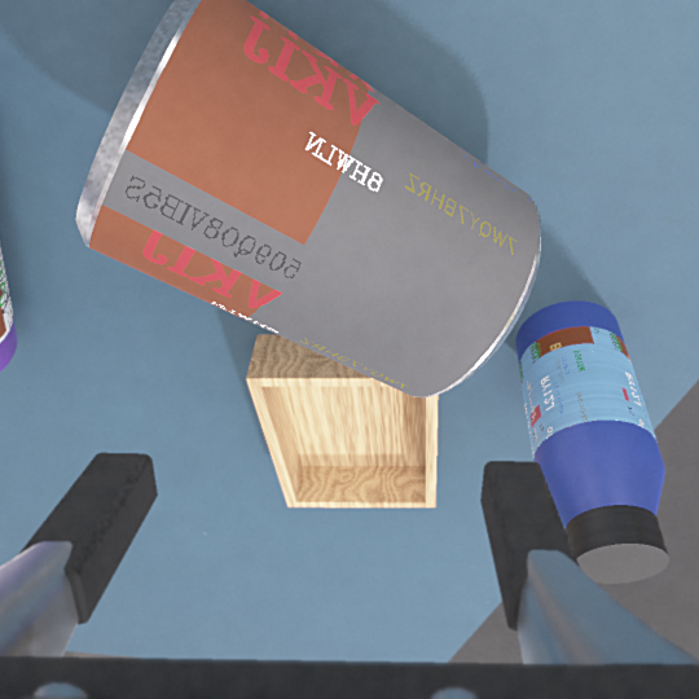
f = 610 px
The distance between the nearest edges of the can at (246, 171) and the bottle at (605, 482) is 5.1cm.
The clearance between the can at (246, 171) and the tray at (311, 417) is 2.8cm.
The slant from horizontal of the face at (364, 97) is 89 degrees.
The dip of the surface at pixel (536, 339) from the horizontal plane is 89 degrees.
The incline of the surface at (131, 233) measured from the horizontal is 9 degrees.
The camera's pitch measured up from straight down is 47 degrees.
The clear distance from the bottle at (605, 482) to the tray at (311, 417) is 3.4cm.
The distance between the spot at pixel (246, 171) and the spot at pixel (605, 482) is 14.5cm.
